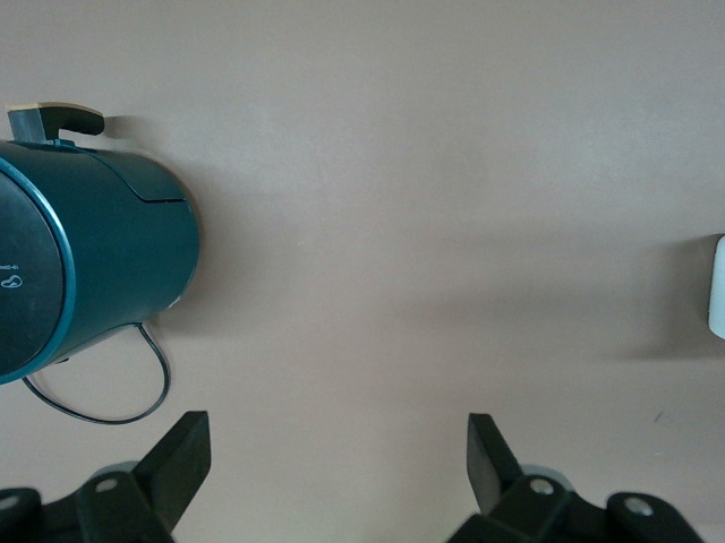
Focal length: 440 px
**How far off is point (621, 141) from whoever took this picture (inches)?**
22.2in.

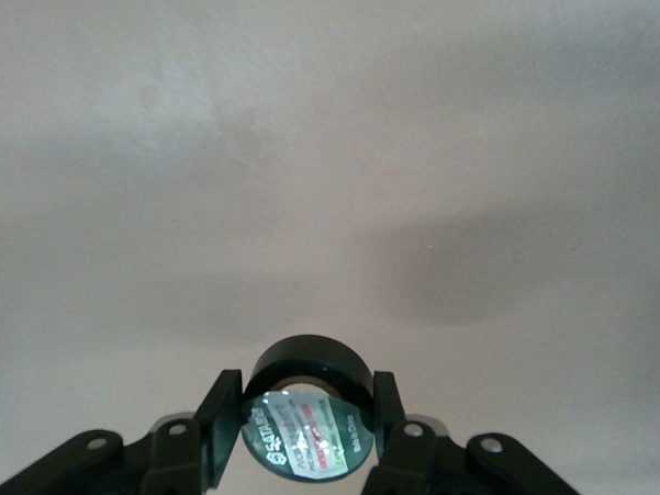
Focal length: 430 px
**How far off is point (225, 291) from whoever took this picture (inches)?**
11.0in.

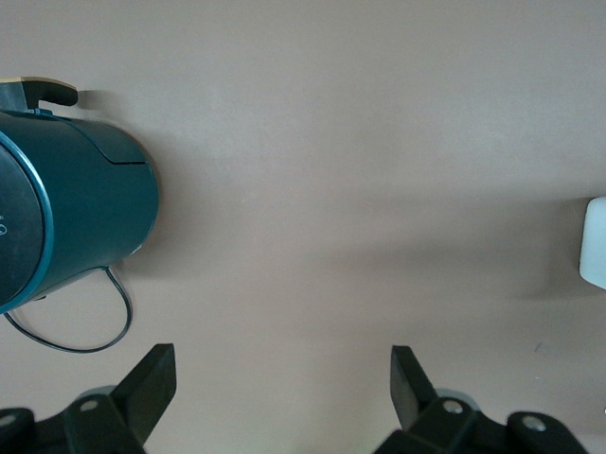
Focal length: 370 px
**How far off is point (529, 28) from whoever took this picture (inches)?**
21.6in.

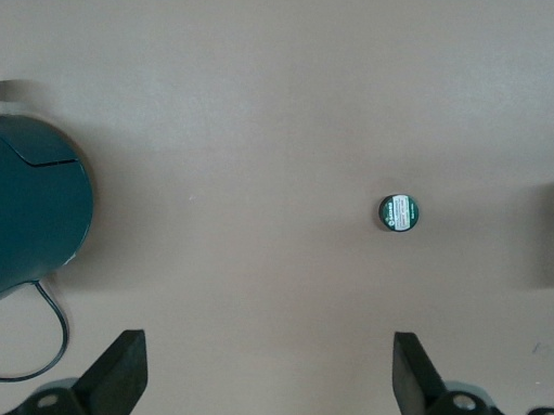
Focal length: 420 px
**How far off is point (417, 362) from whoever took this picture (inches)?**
5.0in.

